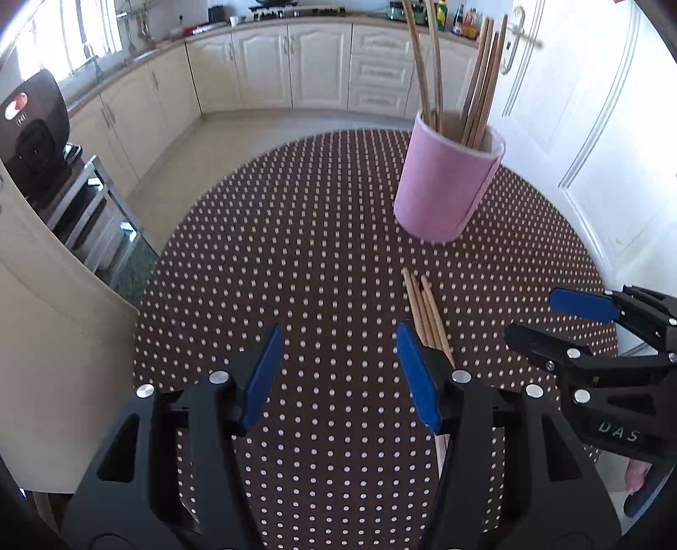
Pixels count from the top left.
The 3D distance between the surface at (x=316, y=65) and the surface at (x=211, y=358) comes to 1755 mm.
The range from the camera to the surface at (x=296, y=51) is 1240 mm.
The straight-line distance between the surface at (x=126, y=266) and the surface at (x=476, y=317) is 908 mm.
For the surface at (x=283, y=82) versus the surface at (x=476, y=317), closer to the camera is the surface at (x=476, y=317).
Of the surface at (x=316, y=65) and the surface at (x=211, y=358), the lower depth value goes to the surface at (x=211, y=358).
